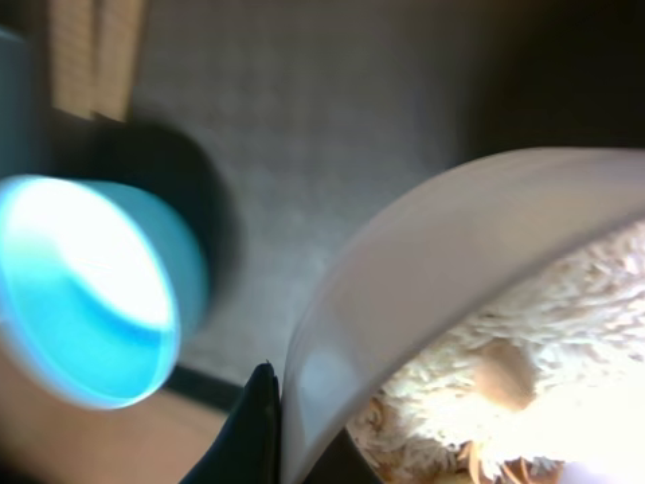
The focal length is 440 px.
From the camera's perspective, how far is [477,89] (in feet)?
0.50

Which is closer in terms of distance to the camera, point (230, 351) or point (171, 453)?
point (230, 351)

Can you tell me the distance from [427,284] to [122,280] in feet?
0.61

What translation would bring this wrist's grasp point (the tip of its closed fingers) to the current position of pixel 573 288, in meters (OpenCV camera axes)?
(0.072, -0.023, 0.021)

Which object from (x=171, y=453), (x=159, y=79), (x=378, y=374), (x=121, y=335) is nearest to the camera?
(x=378, y=374)

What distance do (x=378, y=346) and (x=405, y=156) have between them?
110mm

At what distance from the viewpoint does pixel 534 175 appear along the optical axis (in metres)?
0.08

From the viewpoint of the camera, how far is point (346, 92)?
0.529 feet

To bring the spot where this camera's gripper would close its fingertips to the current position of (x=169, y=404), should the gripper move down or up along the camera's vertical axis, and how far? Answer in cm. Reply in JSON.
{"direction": "down", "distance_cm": 5.8}

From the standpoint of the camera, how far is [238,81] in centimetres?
16.9

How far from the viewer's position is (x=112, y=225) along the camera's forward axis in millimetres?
201

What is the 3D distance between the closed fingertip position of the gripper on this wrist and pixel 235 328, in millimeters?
119

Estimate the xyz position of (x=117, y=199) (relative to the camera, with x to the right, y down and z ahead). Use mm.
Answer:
(-86, -18, 176)

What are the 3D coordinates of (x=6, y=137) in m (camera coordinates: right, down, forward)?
(-0.158, -0.052, 0.201)

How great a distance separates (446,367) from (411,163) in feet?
0.26

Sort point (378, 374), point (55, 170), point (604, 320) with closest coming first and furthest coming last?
point (378, 374) < point (604, 320) < point (55, 170)

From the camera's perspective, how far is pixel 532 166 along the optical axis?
0.278 ft

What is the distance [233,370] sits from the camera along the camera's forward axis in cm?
21.7

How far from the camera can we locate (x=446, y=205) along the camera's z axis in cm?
8.6

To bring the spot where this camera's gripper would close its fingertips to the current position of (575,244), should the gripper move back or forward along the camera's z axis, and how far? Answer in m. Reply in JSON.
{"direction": "back", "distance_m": 0.036}

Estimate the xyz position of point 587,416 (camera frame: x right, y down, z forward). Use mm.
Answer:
(71, 47, 124)

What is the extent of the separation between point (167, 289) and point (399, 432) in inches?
4.19

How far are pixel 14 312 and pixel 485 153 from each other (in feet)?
0.77

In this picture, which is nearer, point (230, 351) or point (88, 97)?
point (88, 97)

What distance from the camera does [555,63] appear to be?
145 millimetres

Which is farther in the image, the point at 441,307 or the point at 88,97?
the point at 88,97

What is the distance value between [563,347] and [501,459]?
1.39 inches
